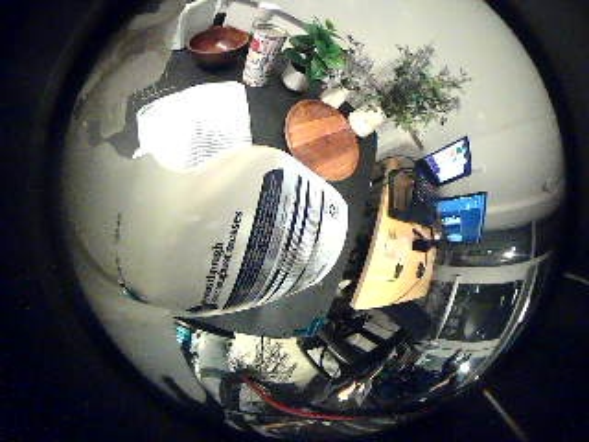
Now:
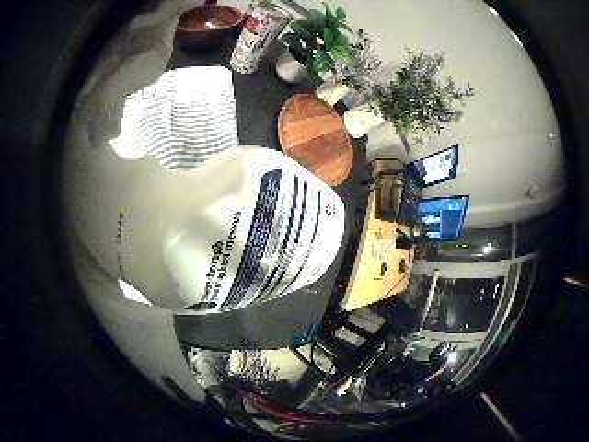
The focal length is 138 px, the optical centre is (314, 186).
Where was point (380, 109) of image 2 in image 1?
[379, 106]
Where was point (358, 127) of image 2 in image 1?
[362, 126]
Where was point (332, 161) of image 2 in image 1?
[336, 159]
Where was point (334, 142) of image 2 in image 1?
[338, 141]
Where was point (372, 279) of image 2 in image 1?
[385, 280]
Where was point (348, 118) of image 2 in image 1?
[354, 118]
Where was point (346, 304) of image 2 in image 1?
[356, 304]
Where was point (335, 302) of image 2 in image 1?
[351, 307]
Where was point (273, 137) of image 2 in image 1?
[282, 140]
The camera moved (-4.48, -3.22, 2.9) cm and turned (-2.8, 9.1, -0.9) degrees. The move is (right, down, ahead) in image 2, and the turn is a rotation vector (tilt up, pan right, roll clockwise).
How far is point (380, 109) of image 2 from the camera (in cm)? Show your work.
In image 1: (379, 106)
Lens distortion: too large to triangulate
Depth ≈ 33.5 cm
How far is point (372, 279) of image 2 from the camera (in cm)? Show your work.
In image 1: (385, 280)
Lens distortion: too large to triangulate
Depth ≈ 55.7 cm
